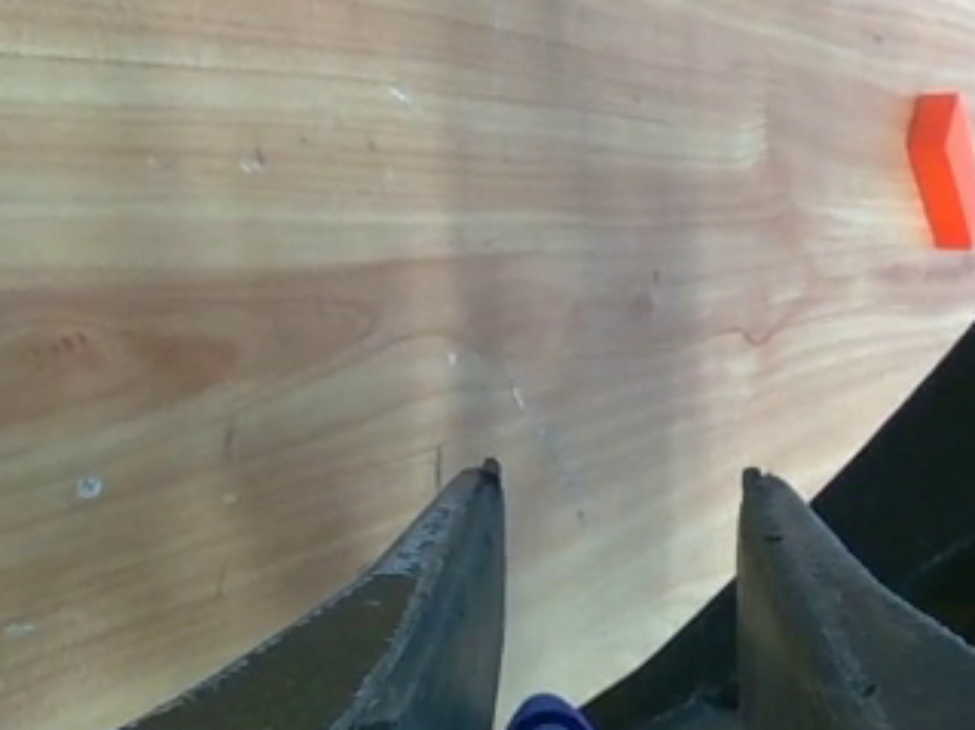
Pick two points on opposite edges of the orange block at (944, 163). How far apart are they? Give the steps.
Actual size ≈ 5.4 cm
Edges: (929, 96), (964, 248)
Apparent size = √((964 − 929)² + (248 − 96)²) = 156 px
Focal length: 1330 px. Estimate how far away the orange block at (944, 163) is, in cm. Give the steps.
Distance = focal length × actual size ÷ apparent size = 1330 × 5.4 ÷ 156 = 46.0 cm
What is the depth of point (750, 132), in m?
0.306
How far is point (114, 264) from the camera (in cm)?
14.7
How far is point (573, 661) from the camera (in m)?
0.239
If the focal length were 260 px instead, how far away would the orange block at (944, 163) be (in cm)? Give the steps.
Distance = focal length × actual size ÷ apparent size = 260 × 5.4 ÷ 156 = 9.0 cm
